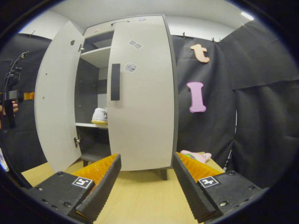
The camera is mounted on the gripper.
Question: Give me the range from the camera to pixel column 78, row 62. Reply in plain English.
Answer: Roughly 17.6 in.

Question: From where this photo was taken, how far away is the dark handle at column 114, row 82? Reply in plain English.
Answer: Around 13.5 in.

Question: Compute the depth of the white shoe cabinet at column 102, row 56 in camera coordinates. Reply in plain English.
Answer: I'd estimate 21.0 in.

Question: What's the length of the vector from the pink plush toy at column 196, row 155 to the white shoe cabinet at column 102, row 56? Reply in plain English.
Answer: About 36.6 in apart.

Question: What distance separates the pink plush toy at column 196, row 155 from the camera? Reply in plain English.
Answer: 24.1 in or so.

